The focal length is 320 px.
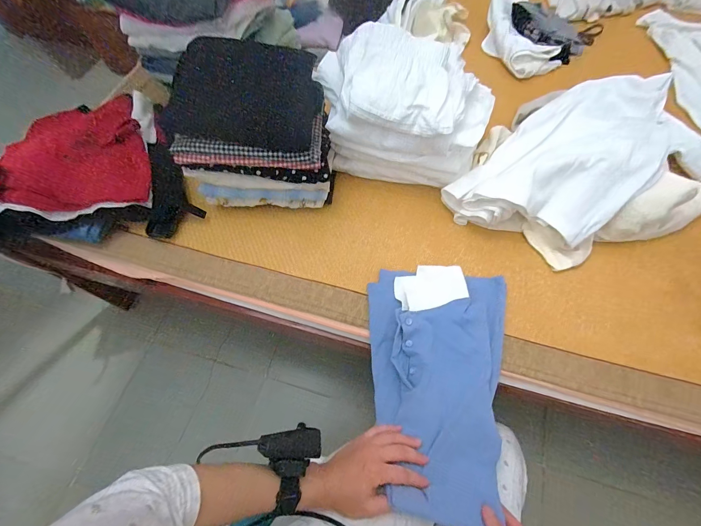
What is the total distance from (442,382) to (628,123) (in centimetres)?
58.1

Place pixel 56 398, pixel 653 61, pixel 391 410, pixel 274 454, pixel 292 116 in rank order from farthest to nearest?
pixel 56 398 → pixel 653 61 → pixel 292 116 → pixel 391 410 → pixel 274 454

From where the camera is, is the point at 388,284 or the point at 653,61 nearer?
the point at 388,284

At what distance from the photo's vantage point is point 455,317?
523 millimetres

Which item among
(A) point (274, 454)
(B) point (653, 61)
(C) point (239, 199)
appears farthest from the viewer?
(B) point (653, 61)

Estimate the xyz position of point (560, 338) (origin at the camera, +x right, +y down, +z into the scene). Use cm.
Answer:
(35.2, 12.7, 53.4)

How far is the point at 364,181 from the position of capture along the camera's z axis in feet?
2.310

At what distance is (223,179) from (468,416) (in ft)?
1.870

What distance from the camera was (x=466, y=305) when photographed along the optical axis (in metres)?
0.533

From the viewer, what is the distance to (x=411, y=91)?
1.739 feet

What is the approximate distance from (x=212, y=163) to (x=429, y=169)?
1.318 ft

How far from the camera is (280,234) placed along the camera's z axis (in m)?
0.657

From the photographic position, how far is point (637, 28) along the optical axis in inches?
34.82

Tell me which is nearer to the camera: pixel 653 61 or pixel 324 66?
pixel 324 66

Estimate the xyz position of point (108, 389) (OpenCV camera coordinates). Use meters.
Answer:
(-0.767, 0.399, 1.008)

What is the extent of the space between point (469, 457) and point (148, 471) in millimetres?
382

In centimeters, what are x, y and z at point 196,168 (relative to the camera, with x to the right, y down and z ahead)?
(-27.5, -16.8, 57.2)

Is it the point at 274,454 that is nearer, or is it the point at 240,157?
the point at 274,454

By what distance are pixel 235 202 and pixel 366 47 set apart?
14.77 inches

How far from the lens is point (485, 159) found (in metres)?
0.649

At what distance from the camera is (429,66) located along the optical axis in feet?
1.770

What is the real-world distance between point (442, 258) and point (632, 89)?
0.542 m

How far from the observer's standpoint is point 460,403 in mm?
468
